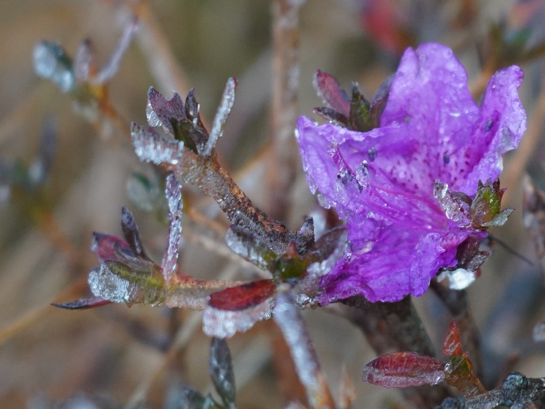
Measured along its longest side, the reddish leaf located at <404, 370> is about 0.5 inches.
The depth of the reddish leaf located at <404, 370> is 5.7 inches.
The estimate for the length of the narrow pointed leaf located at <172, 225> is 0.6 inches.
